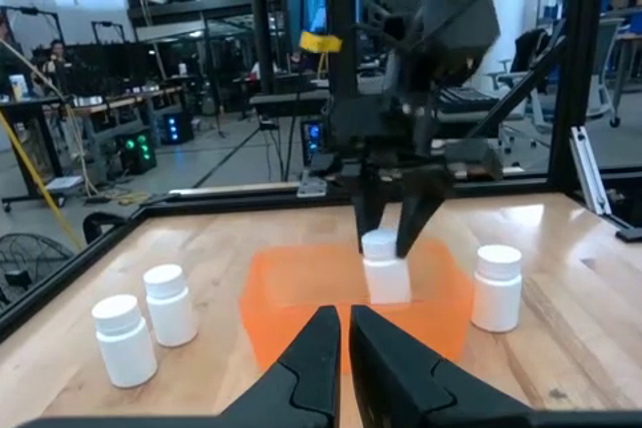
Work out how far the round white cap at 165,281 is from the camera's viewpoint. (Unit: mm)
391mm
Is the round white cap at 165,281 rightward of where the gripper currently is?
no
